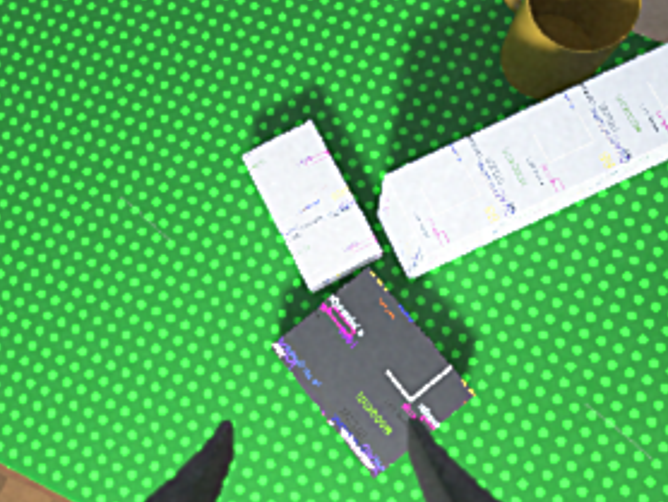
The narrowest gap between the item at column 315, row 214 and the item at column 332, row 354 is 0.6 cm.
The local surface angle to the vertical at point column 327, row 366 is 90 deg.
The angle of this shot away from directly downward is 12 deg.
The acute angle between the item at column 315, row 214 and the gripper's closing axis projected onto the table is 64 deg.
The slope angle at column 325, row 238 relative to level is 0 deg.
